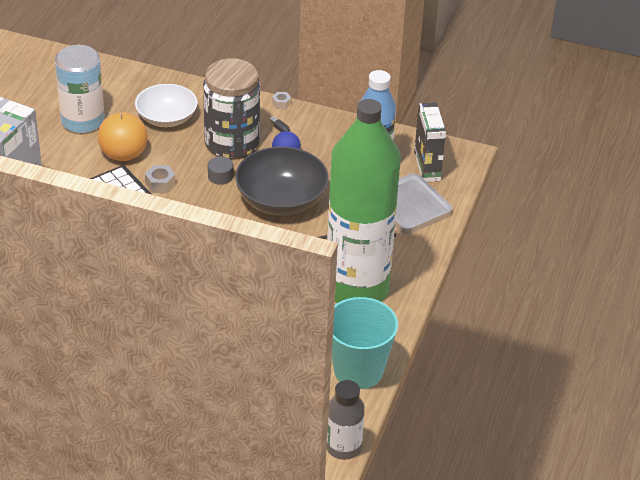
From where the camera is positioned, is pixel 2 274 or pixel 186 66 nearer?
pixel 2 274

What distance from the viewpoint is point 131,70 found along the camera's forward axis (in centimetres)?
250.4

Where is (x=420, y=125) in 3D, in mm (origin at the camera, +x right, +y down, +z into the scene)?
(147, -168, 2312)

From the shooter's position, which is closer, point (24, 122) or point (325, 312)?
point (325, 312)

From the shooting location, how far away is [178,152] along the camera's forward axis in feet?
7.738

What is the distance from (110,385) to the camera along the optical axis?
1.623 metres

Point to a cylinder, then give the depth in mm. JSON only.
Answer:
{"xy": [220, 170], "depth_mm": 2293}

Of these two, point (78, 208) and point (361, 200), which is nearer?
point (78, 208)

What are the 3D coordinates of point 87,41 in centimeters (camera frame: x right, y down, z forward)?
(-57.1, -48.8, 387.8)

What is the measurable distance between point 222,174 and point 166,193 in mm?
86

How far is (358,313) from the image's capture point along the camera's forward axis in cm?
202.9

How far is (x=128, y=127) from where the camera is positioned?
2.298 m

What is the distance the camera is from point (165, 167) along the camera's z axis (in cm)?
230.0

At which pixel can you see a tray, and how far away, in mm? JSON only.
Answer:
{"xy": [418, 205], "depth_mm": 2283}

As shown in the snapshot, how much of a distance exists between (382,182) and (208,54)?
1942mm

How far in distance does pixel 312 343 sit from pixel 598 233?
2038mm

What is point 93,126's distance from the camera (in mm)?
2378

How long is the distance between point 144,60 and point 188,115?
1.488 meters

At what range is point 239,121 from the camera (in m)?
2.301
